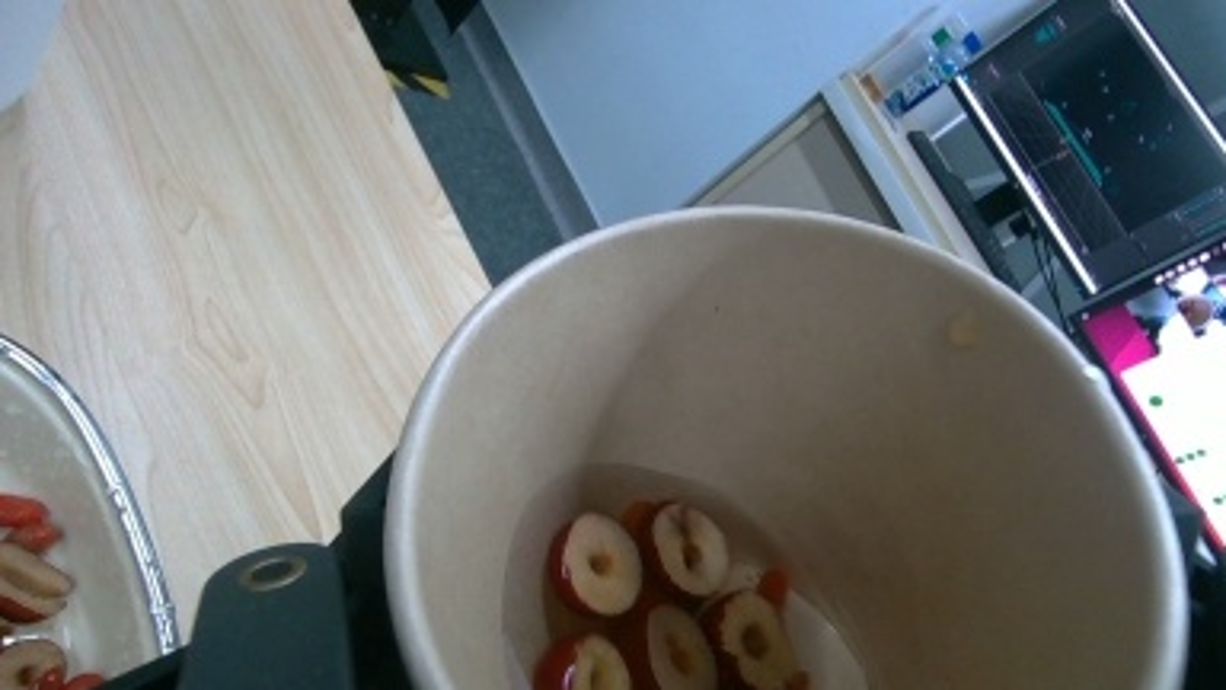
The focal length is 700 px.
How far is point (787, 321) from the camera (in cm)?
9.8
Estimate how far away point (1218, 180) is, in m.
1.421
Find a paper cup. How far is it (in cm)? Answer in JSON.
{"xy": [895, 384], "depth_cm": 9.6}
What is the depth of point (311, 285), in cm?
38.8
